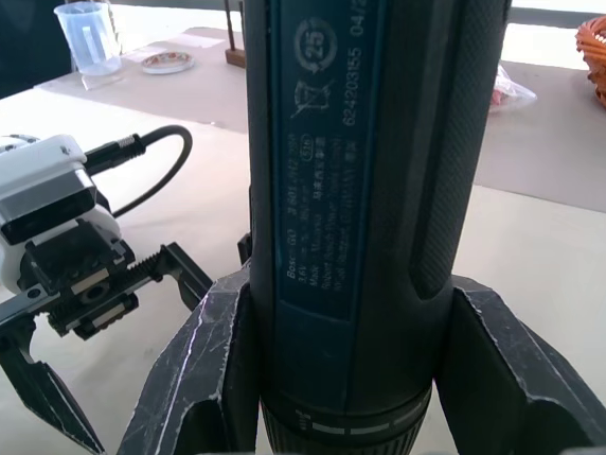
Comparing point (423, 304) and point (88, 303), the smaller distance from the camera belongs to point (423, 304).
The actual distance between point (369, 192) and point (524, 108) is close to 53.5 cm.
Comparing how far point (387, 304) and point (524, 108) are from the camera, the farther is point (524, 108).
